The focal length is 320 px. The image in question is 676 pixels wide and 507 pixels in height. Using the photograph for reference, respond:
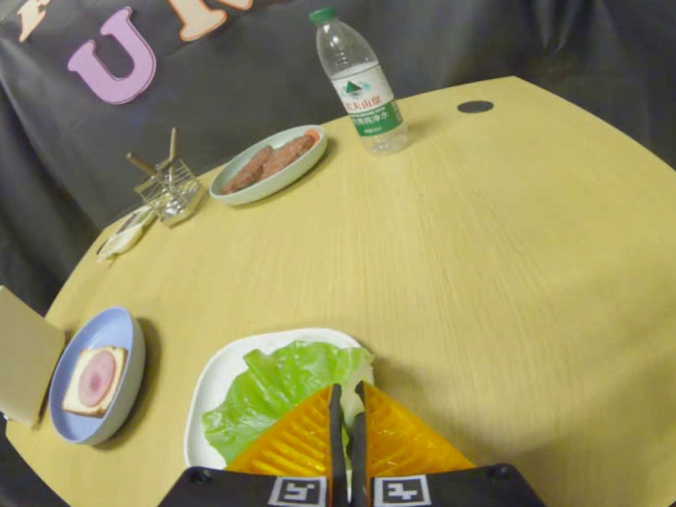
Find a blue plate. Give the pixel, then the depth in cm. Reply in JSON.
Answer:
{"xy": [121, 338], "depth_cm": 33.7}

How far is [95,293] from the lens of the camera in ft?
1.67

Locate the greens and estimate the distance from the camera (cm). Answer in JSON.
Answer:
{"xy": [273, 386], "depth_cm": 17.8}

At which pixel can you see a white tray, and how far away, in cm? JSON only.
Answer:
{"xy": [212, 386], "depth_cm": 22.5}

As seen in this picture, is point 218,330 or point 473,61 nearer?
point 218,330

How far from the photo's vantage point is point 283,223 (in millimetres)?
390

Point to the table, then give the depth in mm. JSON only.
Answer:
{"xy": [525, 292], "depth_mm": 194}

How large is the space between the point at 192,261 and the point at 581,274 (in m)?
0.44

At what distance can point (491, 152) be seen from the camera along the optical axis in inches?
13.07

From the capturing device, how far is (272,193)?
46.0 centimetres

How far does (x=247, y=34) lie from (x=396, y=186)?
61.2 cm

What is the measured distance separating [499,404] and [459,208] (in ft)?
0.66

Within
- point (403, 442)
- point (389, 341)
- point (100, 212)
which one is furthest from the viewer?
point (100, 212)

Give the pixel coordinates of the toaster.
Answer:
(8, 363)

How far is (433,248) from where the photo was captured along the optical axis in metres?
0.26

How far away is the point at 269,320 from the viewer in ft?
0.90

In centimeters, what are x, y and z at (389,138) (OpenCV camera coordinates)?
(6.6, -17.6, 40.2)

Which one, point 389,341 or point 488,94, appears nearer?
point 389,341

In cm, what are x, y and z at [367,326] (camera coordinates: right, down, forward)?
(2.1, 6.0, 22.9)

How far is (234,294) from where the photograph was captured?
0.33 m

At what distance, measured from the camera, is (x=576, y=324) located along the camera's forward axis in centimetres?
15.9

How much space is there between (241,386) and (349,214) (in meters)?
0.23

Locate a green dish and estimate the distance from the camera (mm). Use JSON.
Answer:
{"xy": [267, 165], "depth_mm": 504}
